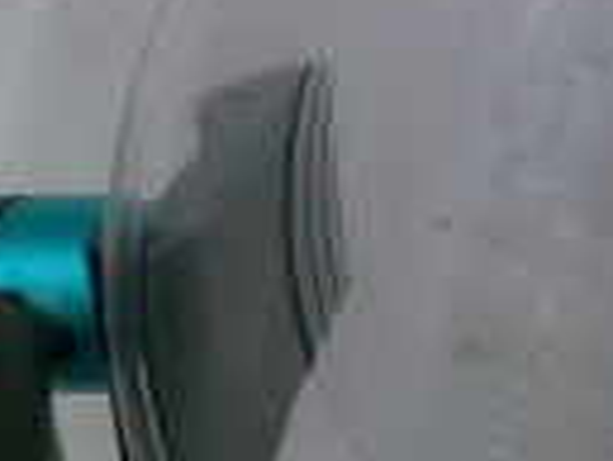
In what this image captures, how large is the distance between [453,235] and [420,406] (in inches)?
1.06

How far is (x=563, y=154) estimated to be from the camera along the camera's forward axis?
0.16 metres

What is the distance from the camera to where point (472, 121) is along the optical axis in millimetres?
159

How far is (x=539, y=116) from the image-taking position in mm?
156

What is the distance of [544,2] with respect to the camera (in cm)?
15.5

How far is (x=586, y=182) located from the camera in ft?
0.51

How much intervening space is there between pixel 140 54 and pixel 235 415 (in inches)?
3.53

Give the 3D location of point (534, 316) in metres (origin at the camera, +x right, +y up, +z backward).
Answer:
(0.036, -0.014, -0.159)

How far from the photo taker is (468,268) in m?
0.16

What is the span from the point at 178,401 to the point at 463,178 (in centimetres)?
7.9

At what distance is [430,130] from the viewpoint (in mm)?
161

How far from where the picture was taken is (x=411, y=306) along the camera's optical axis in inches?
6.44

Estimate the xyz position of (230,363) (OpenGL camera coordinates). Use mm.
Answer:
(-6, -11, -95)

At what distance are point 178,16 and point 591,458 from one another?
0.311 feet

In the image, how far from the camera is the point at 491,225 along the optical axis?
0.16 m

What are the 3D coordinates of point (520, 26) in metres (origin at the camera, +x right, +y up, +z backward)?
(0.033, 0.032, -0.156)
